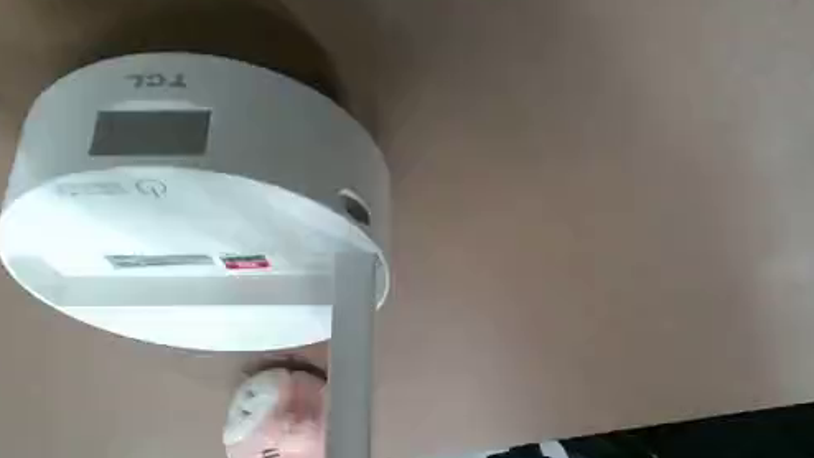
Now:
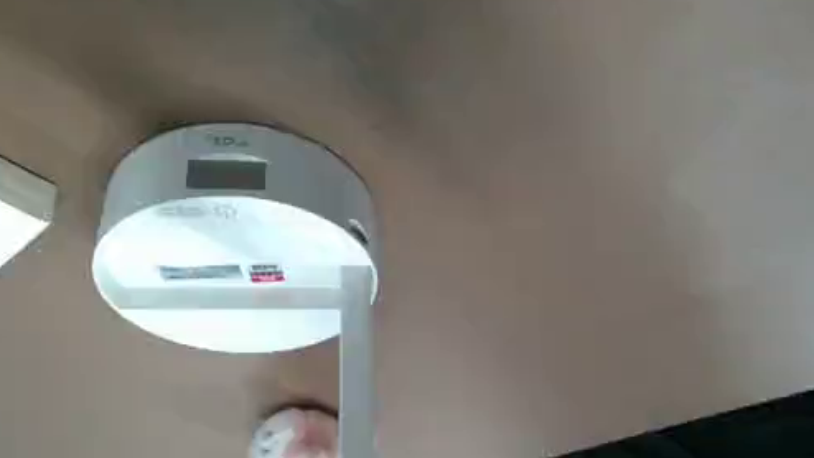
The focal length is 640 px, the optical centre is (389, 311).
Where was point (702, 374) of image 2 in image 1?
[739, 370]
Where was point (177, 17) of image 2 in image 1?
out of view
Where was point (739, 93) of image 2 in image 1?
out of view
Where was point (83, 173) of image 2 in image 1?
[19, 70]
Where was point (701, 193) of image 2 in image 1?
[791, 162]
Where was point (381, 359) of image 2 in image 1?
[381, 325]
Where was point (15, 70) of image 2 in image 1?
out of view
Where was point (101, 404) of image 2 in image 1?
[67, 346]
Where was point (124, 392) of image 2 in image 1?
[92, 336]
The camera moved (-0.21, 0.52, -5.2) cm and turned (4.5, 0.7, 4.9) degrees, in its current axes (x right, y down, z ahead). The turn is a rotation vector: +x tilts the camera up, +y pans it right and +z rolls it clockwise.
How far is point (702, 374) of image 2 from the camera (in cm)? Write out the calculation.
Match in image 1: (739, 370)
Lens distortion: small
With the camera's turn undone = (739, 370) rotated by (-4.5, -0.7, -4.9) degrees = (738, 391)
Parallax in x = 738 - 702 = 36 px
Pixels from centre = 738 - 389 = 349 px
Depth = (focal length × move right - pixels from centre × move ahead) / parallax = (640 × (-0.21) - 349 × (-5.2)) / 36 = (-134.4 - (-1814.8)) / 36 = 1680.4 / 36 = 46.7 cm
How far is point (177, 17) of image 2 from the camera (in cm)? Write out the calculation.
Match in image 1: out of view, so can't triangulate
Estimated depth ≈ 20.4 cm
